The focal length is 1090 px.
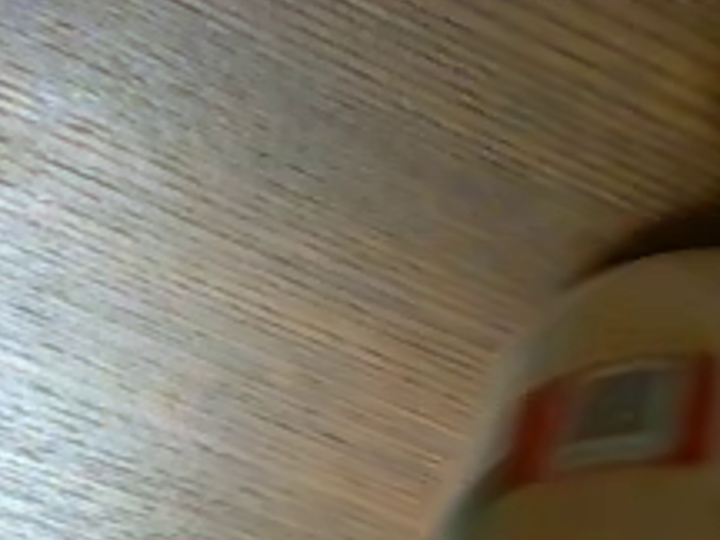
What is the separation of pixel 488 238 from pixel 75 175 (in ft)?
0.182

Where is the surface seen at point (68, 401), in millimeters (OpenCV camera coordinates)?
(-44, 21, 185)

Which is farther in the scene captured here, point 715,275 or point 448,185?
point 448,185

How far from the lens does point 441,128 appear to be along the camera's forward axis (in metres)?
0.133

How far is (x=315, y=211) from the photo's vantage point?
147 mm

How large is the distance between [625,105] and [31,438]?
0.386 ft

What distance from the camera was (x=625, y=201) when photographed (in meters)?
0.130

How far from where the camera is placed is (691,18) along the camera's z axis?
0.377 feet

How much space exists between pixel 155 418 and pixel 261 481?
0.75 inches

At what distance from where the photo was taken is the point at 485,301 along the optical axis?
146 mm

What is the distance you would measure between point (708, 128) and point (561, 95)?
0.017 meters

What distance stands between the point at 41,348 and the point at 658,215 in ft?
0.323

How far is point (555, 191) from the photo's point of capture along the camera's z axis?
0.436 ft

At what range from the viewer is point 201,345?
16.8 centimetres

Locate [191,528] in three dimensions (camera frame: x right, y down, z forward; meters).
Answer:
(-0.028, 0.045, 0.195)

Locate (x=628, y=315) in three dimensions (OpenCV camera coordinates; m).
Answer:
(0.029, 0.005, 0.114)

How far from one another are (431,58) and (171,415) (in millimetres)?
78

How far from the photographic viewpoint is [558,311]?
13.0cm

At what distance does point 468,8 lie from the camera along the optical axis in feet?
0.407
